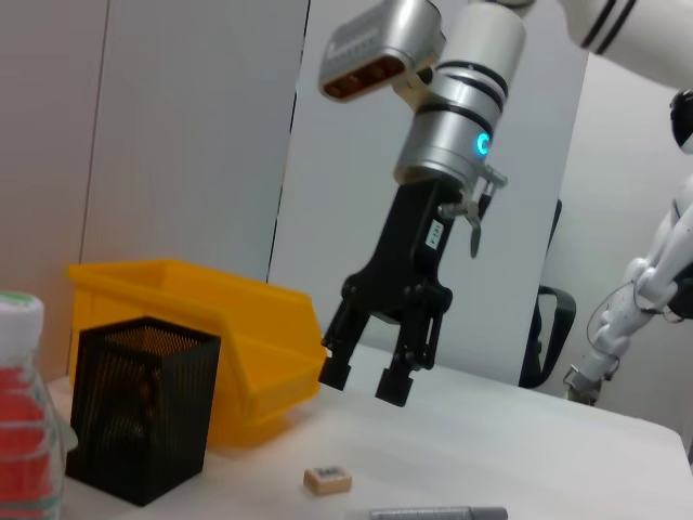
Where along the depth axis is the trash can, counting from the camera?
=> 54.0cm.
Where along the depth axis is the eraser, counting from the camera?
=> 51.3cm.
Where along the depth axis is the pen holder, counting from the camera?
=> 44.7cm.
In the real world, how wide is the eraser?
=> 2.1cm.
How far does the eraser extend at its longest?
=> 3.9cm.
